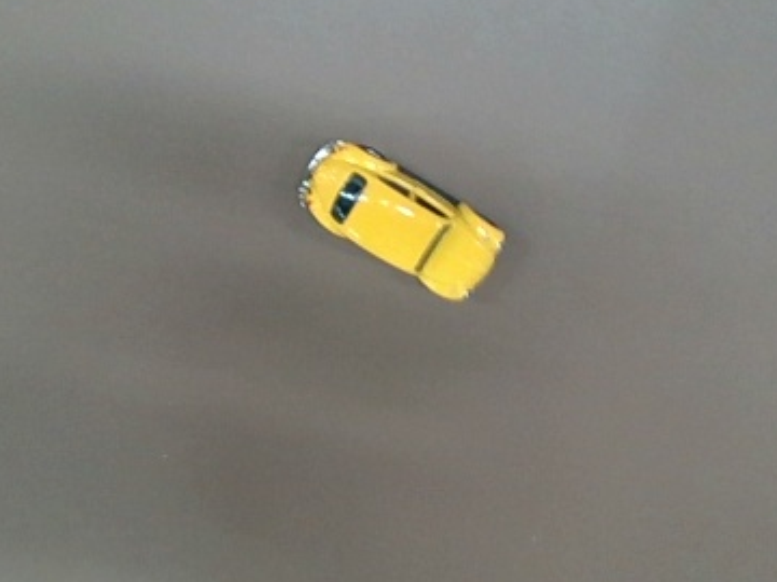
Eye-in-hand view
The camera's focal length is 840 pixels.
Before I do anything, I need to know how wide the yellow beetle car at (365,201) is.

4.5 cm

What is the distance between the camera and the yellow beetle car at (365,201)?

41.6 cm

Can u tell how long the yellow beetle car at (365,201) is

10.7 cm

